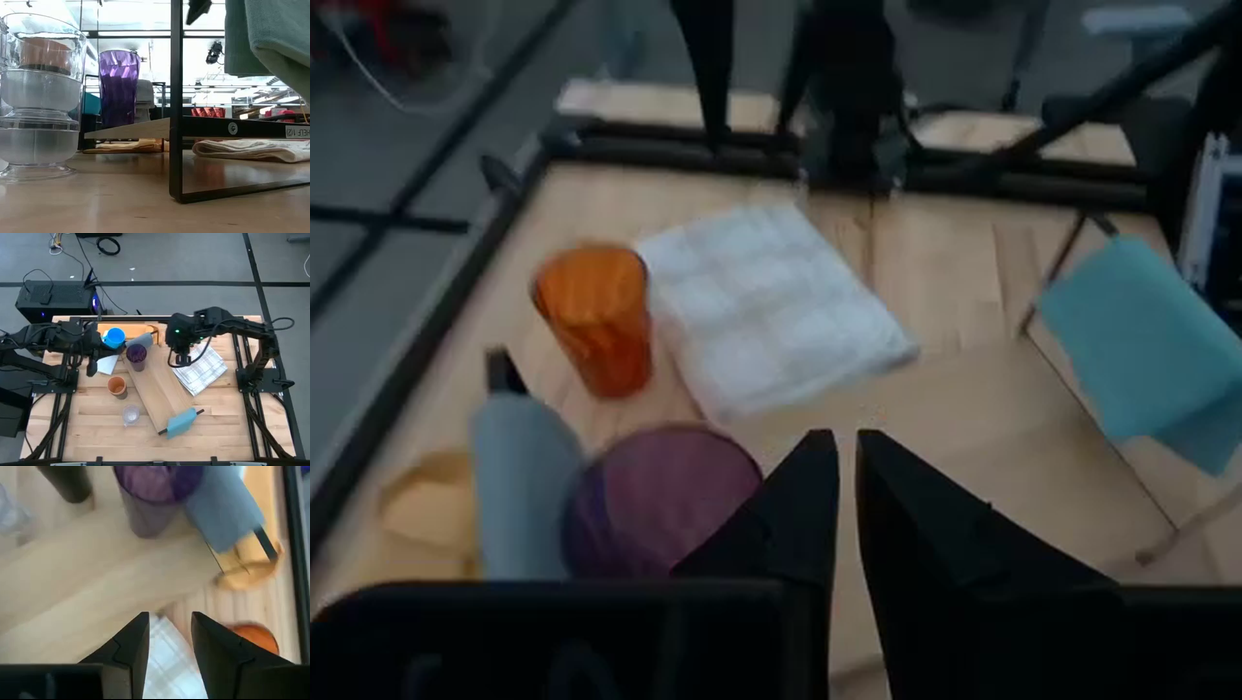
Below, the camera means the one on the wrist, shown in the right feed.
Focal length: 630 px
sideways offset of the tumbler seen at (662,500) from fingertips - Left by 7.0 cm
